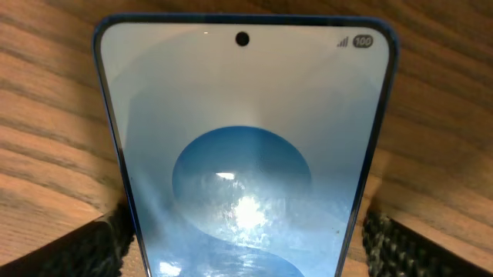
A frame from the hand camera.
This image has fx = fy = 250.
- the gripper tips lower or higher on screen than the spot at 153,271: higher
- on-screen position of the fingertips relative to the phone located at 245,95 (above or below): below
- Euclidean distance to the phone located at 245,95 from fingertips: 0.053 metres
